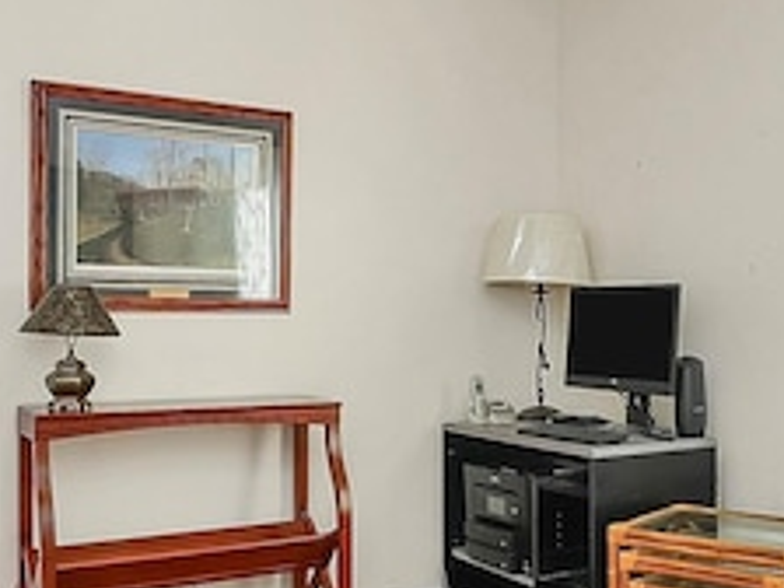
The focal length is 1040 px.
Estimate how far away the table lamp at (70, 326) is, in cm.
296.7
